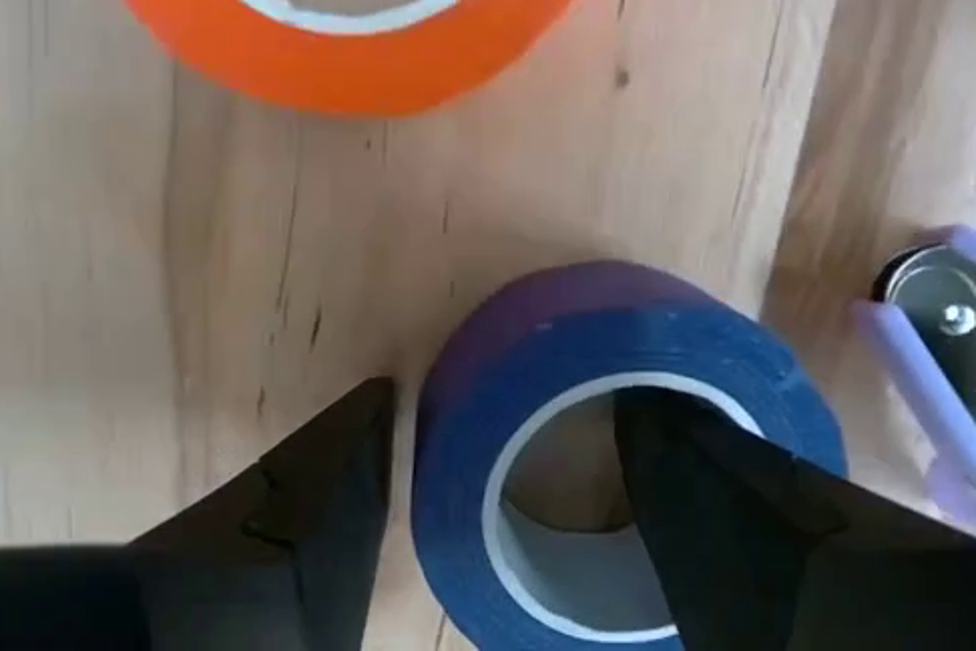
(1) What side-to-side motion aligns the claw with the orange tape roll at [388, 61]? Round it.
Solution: 2 cm to the left
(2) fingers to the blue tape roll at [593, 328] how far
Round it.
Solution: 3 cm
